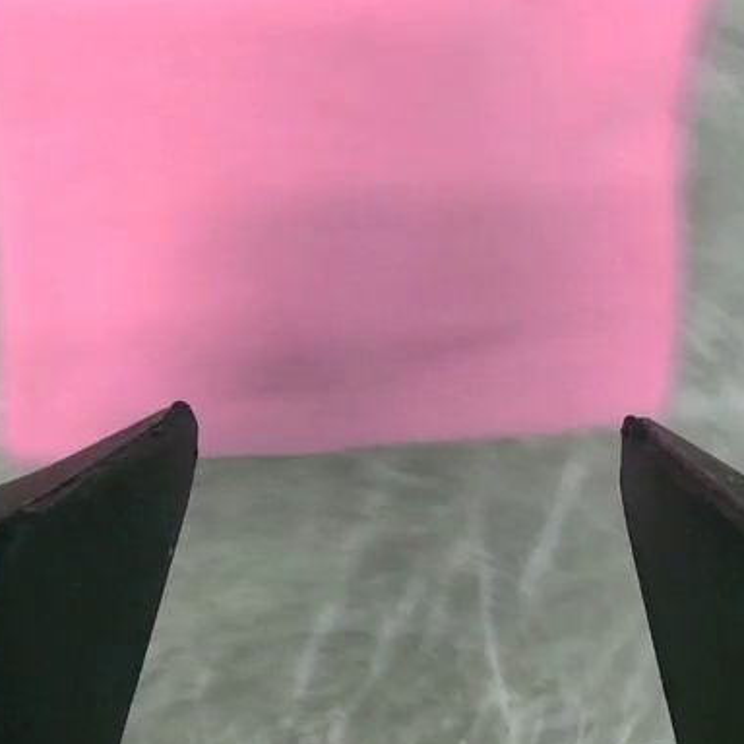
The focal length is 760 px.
**Question:** How far forward must the end effector still travel before its fingertips come level with the pink fabric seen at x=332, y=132?
**Answer:** Only counting the approach direction, the pink fabric is forward of the fingertip plane by 128 millimetres.

**Question:** Is the pink fabric right of the gripper or left of it?
**Answer:** The pink fabric lies to the gripper's left.

